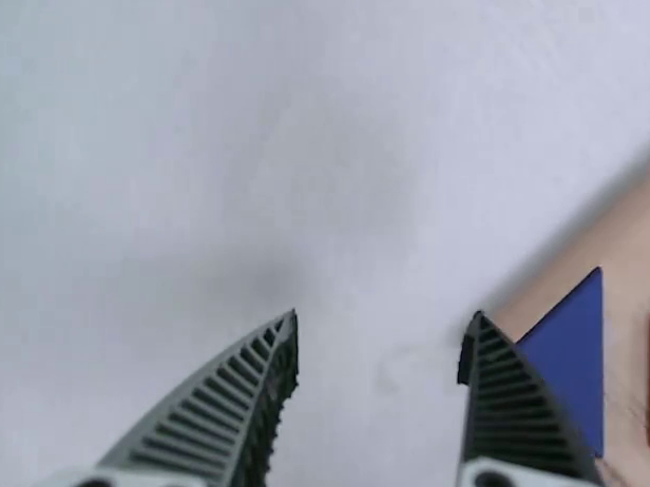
the surface at column 179, row 196 camera distance (inches): 7.5
the surface at column 272, row 201 camera distance (inches): 7.4
the surface at column 432, row 326 camera distance (inches): 7.0
the surface at column 568, row 109 camera distance (inches): 7.1
the surface at column 204, row 69 camera distance (inches): 7.6
the surface at column 523, row 314 camera distance (inches): 6.9
depth at the surface at column 522, row 83 (inches): 7.2
